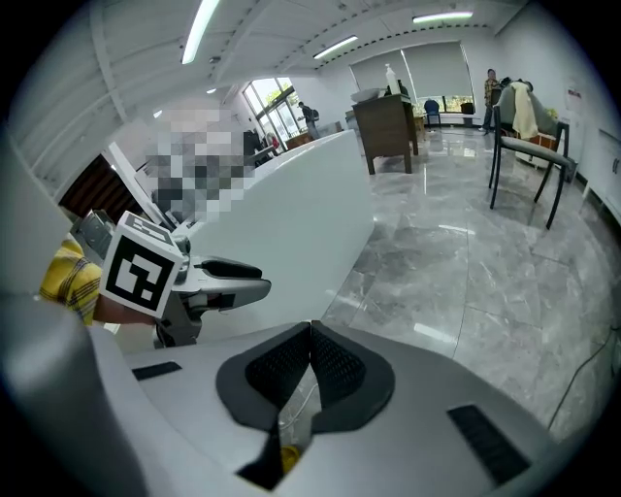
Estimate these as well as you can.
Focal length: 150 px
| the tub at <301, 214> camera range | 40.7 centimetres |
| distance between the surface at <213, 293> and the tub at <301, 214> | 31.7 centimetres |
| the brown cabinet at <388, 126> range from camera | 98.8 centimetres |
| measured depth of the surface at <213, 293> | 13.6 centimetres |
| the surface at <277, 355> depth (from camera) | 7.4 centimetres |
| distant one of the surface at <277, 214>, the surface at <364, 262> | the surface at <364, 262> |
